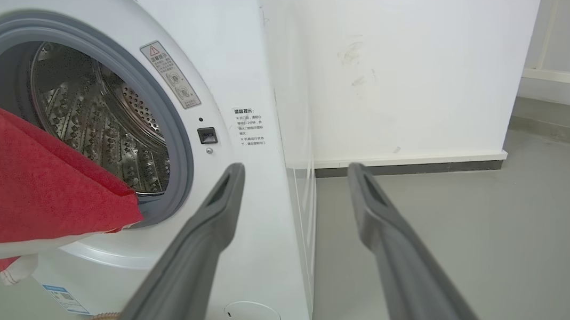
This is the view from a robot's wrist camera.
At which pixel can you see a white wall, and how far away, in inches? (406, 47), 30.3 in
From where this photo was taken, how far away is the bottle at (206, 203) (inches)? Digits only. not in frame
